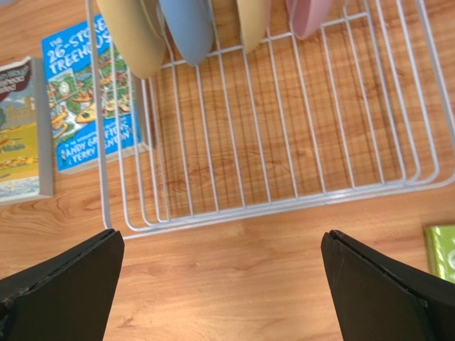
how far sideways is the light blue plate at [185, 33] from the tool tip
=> Just about 3.2 centimetres to the left.
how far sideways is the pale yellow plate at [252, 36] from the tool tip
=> Just about 3.1 centimetres to the right.
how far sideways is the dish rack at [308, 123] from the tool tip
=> Just about 10.3 centimetres to the right.
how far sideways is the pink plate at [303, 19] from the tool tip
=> Just about 8.3 centimetres to the right.
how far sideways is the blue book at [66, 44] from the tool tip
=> Just about 21.1 centimetres to the left.
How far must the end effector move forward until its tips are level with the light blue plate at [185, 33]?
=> Looks like 23.4 centimetres.
